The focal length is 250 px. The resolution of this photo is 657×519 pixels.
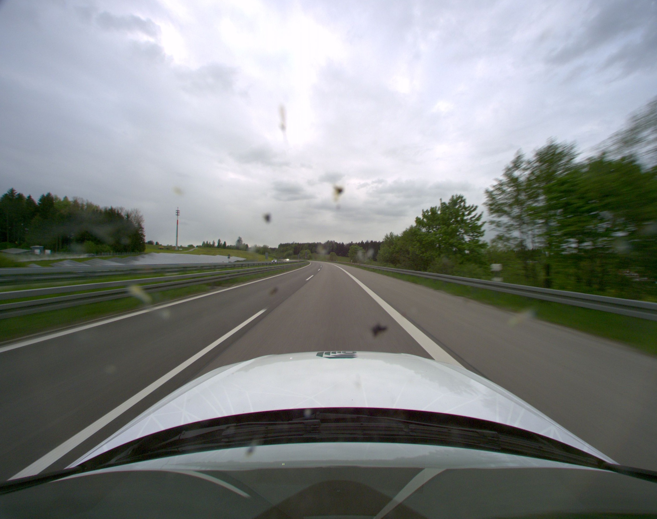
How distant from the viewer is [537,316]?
244 inches

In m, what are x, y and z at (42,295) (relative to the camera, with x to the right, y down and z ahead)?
(-7.73, 0.99, 6.55)

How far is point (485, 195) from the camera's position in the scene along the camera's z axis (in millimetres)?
18766

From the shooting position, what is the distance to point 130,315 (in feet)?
23.8

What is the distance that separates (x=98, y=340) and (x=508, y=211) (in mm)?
22891

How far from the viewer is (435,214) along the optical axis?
33.2 meters

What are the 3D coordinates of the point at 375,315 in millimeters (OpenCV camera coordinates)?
(1159, 1535, 6683)

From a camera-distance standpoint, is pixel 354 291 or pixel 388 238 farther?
pixel 388 238

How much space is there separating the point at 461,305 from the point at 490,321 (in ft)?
7.20

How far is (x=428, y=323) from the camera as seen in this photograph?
5747mm

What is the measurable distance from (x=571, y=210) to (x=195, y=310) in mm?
19498

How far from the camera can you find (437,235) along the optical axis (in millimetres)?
34479

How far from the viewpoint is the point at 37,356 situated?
4.07m

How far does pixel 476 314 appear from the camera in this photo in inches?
264

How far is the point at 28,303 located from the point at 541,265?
26.3 m

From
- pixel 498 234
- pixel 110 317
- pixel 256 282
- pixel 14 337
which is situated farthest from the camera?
pixel 498 234

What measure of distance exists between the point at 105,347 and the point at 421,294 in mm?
9867

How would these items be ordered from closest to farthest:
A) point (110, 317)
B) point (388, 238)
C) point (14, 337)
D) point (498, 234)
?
point (14, 337) → point (110, 317) → point (498, 234) → point (388, 238)

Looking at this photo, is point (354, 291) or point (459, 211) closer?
point (354, 291)

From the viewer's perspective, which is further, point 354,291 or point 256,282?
point 256,282

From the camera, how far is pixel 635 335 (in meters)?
4.32

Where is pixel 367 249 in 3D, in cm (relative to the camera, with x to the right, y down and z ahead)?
(1092, -256, 7910)

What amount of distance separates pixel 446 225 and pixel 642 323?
97.9 feet
